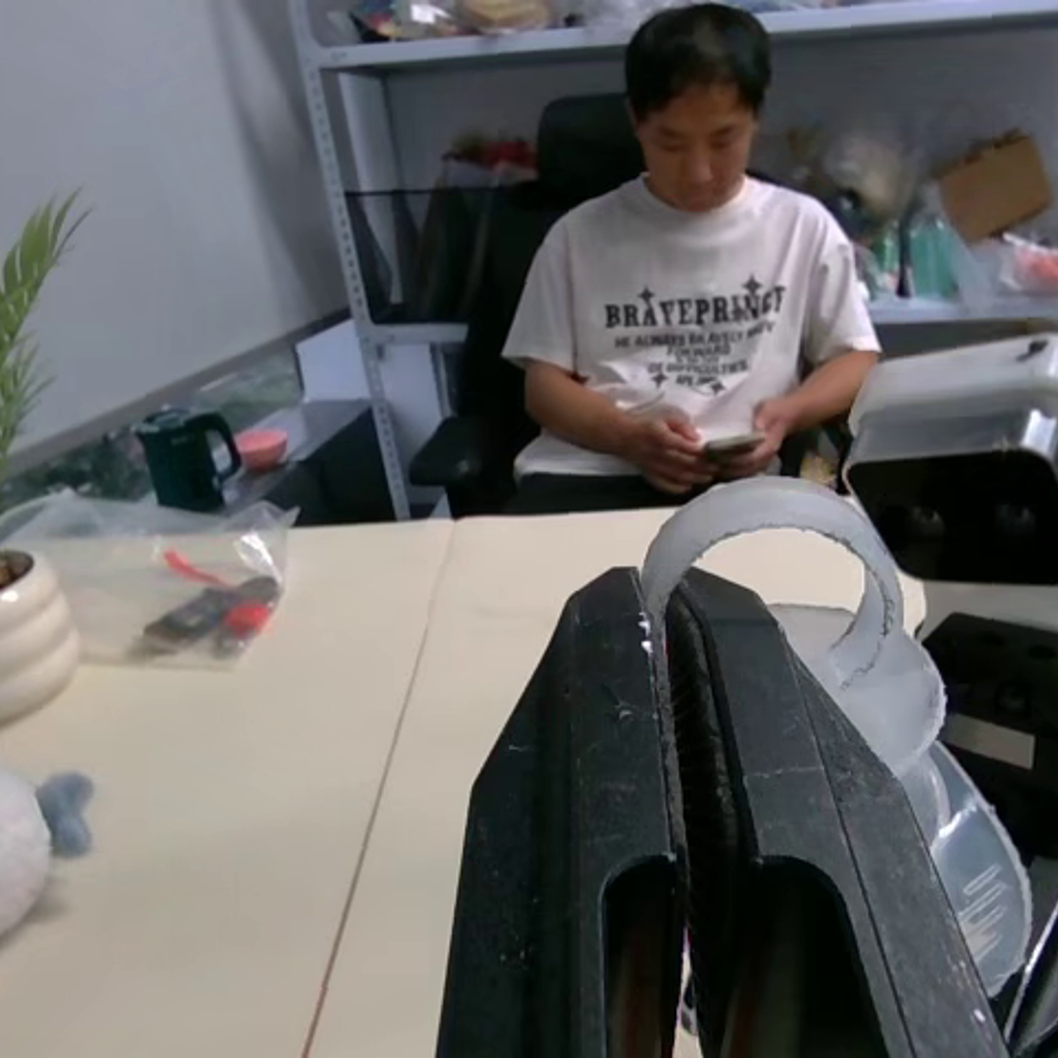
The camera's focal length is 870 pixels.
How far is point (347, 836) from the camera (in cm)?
39.8
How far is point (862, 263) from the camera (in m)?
1.53
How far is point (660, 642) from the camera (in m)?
0.09
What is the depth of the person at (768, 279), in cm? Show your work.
Actual size ≈ 43.7 cm
Endpoints: (588, 200), (871, 324)
Size in pixels = √((871 − 588)² + (324 − 200)²) = 309 px
Distance from the camera = focal length × actual size ÷ size in pixels = 870 × 43.7 ÷ 309 = 123.0 cm
